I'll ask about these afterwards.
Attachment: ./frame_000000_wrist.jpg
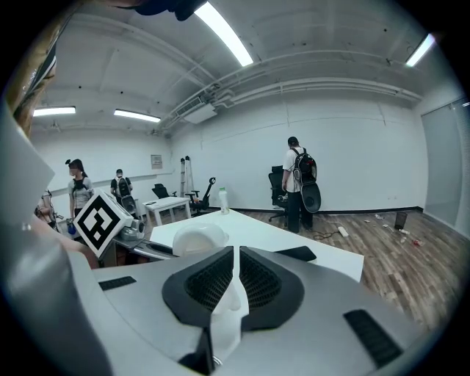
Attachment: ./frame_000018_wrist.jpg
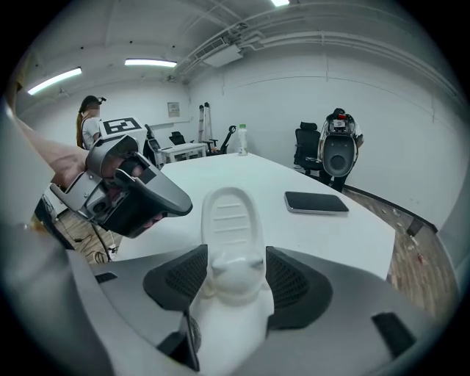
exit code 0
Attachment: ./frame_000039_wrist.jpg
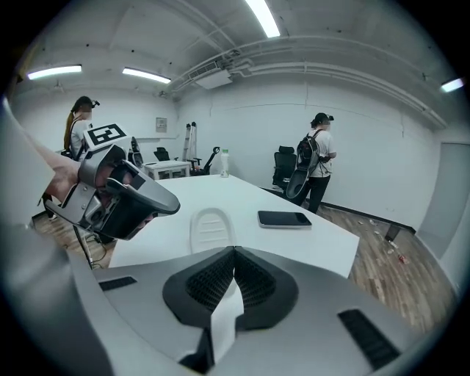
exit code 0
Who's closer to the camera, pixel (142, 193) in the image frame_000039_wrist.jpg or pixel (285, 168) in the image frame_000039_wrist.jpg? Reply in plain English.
Going with pixel (142, 193) in the image frame_000039_wrist.jpg.
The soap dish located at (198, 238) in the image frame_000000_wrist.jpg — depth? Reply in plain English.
Roughly 0.16m.
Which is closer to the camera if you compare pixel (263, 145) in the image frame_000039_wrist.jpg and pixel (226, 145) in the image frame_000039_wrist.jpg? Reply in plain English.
I'd say pixel (263, 145) in the image frame_000039_wrist.jpg.
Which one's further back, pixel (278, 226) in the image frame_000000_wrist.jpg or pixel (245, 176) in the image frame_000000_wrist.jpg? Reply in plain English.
Probably pixel (245, 176) in the image frame_000000_wrist.jpg.
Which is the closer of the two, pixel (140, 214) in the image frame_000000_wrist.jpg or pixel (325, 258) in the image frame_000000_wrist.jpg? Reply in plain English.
pixel (325, 258) in the image frame_000000_wrist.jpg
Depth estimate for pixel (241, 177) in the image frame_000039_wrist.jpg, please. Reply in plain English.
Roughly 2.97m.
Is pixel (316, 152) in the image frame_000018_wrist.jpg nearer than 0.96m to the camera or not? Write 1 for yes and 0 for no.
0
